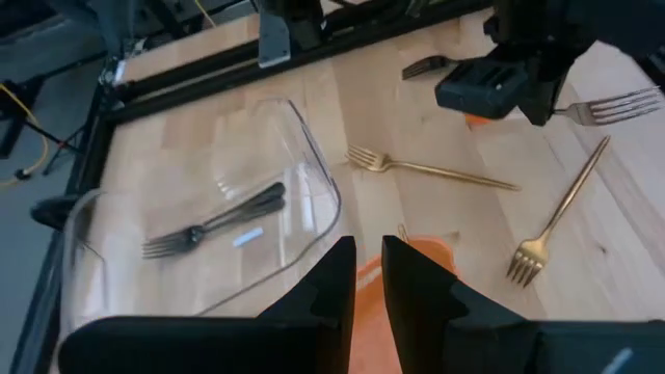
(1) How should I move, left or right, to get my gripper in line with the slim gold utensil at (532, 254)?
Solution: To line up with the slim gold utensil at (532, 254), the gripper must shift right.
(2) From the tips of the fingers, how far is it to the thin gold utensil handle at (572, 193) in meters?
Solution: From the end effector fingertips to the thin gold utensil handle at (572, 193) it is 0.29 meters.
(3) Along the approach axis only, how far from the fingertips to the slim gold utensil at (532, 254) in meters?
Solution: The forward distance from the fingertips along the tool axis to the slim gold utensil at (532, 254) is 0.16 meters.
